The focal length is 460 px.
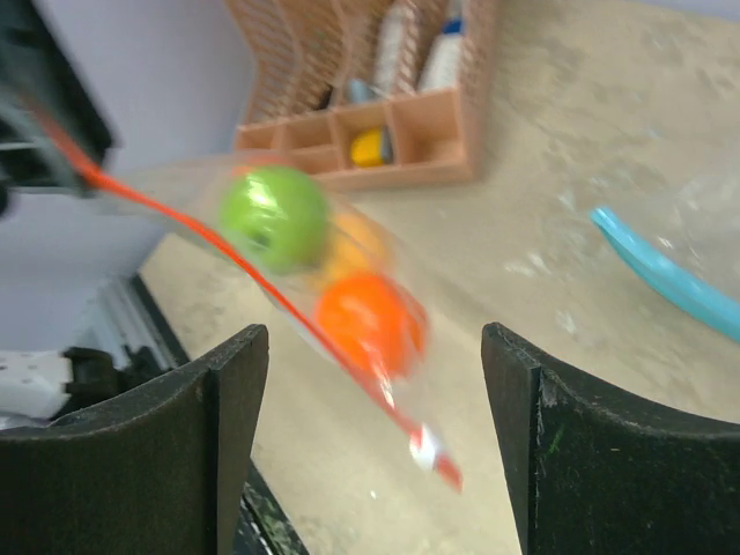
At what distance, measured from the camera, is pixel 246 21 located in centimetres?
63.8

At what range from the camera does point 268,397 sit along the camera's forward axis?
57.1cm

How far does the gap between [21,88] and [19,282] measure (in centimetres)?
67.6

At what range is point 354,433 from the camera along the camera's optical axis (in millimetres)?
500

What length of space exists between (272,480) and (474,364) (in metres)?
0.276

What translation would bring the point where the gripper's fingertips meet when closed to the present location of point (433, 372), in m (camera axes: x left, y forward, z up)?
(-0.060, 0.330, -0.078)

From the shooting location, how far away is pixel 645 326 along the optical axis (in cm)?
40.0

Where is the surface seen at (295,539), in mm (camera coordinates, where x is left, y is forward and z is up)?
(90, 492, -279)

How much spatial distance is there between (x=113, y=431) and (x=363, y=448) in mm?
452

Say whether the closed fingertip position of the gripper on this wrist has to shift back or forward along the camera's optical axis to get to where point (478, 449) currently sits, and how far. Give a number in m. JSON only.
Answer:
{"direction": "forward", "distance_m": 0.284}

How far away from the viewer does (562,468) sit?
0.087m

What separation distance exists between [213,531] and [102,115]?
0.244 meters

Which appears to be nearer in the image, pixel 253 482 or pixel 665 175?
pixel 665 175

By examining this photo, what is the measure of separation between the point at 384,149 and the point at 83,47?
0.437 metres

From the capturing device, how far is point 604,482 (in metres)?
0.071

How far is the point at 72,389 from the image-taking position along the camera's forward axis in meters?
0.515

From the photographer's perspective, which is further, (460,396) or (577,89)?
(577,89)

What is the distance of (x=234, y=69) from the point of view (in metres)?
0.746

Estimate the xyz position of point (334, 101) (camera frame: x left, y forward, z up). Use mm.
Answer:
(54, 568, 229)

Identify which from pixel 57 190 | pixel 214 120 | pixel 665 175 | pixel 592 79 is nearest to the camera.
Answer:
pixel 57 190

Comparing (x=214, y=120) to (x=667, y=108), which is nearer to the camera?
(x=667, y=108)

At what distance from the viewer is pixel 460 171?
521mm

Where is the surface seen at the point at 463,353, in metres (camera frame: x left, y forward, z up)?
(-0.089, 0.472, -0.072)

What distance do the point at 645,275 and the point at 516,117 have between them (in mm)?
250

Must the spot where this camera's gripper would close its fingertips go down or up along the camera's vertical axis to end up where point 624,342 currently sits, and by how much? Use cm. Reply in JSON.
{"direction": "down", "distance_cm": 3.7}

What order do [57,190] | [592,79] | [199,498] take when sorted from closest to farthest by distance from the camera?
1. [199,498]
2. [57,190]
3. [592,79]

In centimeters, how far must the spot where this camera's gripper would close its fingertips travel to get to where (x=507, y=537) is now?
34.4
